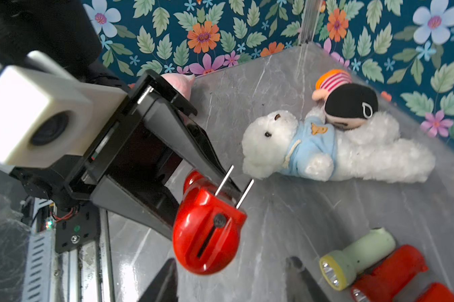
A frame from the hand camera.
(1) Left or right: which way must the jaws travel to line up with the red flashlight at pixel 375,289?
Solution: From what I can see, right.
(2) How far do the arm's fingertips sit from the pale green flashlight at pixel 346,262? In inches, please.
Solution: The pale green flashlight at pixel 346,262 is 13 in away.
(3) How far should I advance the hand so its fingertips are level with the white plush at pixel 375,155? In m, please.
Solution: Looks like 0.26 m.
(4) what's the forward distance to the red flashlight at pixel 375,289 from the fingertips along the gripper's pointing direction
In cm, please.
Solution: Something like 13 cm.
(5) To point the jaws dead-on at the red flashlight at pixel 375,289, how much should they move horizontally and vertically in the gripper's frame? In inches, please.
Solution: Aligning the claw with the red flashlight at pixel 375,289 in the gripper frame takes 8 in right and 9 in down.
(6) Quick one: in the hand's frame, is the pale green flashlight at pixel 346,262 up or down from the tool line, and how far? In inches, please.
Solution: The gripper's vertical error to the pale green flashlight at pixel 346,262, expressed in its own frame, is 8 in down.
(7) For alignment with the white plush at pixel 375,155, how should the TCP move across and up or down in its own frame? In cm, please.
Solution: To center the white plush at pixel 375,155 on the tool axis, the gripper moves 24 cm right and 10 cm down.
